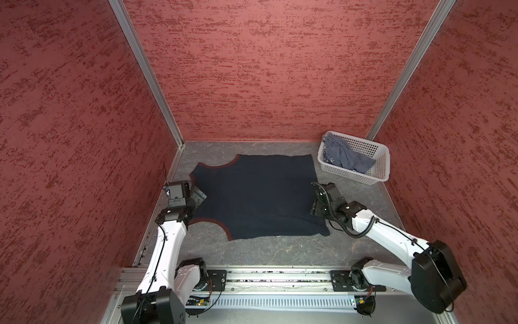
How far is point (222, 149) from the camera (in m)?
1.212
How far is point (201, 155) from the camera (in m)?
1.169
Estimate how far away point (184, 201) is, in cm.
61.7
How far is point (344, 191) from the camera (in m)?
1.026
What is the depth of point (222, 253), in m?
0.819
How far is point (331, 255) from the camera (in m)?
0.821
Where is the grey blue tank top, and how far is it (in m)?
(336, 151), 1.037 m
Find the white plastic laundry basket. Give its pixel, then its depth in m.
(354, 158), 1.093 m
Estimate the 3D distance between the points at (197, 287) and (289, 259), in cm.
36.1
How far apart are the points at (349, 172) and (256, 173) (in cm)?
48.6
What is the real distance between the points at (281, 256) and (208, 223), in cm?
35.7
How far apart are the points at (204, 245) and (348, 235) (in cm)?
59.1
